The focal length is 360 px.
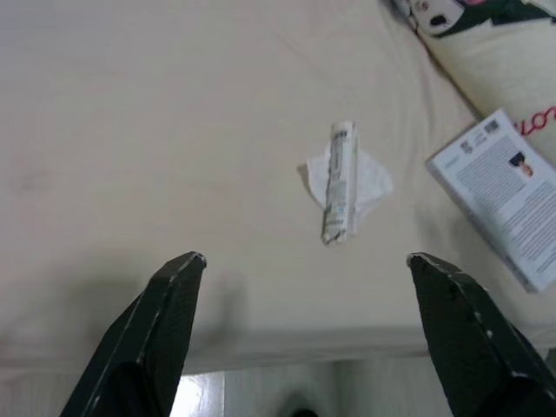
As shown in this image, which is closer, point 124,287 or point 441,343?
point 441,343

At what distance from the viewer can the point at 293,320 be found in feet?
1.044

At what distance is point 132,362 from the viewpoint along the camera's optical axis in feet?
0.218

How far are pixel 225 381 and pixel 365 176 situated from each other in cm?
57.3

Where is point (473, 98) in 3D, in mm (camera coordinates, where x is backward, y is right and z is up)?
(-511, 279, 159)

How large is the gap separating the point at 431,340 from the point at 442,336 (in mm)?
10

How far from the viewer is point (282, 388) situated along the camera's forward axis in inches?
31.89

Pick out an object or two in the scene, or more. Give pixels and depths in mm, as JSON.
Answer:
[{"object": "white printed booklet", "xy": [504, 192], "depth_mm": 456}, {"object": "tissue", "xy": [373, 180], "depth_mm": 415}]

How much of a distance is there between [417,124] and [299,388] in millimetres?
646

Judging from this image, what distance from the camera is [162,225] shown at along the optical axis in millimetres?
310

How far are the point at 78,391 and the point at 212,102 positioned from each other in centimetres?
36.1

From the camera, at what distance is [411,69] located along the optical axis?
520mm

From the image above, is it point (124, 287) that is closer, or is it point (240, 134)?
point (124, 287)

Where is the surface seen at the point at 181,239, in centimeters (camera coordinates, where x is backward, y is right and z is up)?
(-31.1, -8.8, -2.7)

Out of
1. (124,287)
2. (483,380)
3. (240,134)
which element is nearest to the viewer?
(483,380)

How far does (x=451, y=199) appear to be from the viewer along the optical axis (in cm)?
44.4

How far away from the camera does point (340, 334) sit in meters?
0.340

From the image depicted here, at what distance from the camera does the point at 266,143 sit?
388 millimetres
